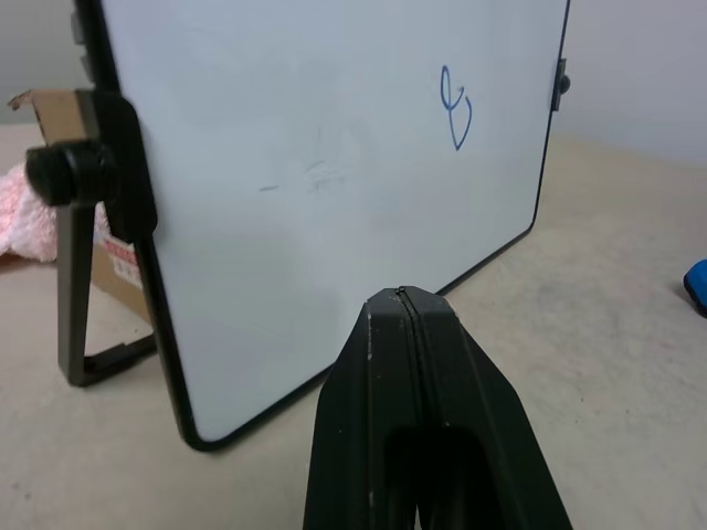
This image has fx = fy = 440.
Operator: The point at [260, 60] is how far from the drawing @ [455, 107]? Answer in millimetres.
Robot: 110
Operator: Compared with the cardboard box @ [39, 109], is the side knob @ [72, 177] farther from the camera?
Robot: No.
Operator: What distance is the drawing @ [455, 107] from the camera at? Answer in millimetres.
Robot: 199
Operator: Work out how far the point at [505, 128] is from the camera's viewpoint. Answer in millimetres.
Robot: 245
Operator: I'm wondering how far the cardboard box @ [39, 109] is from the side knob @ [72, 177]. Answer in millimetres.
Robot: 137
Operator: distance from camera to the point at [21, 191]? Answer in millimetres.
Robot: 245
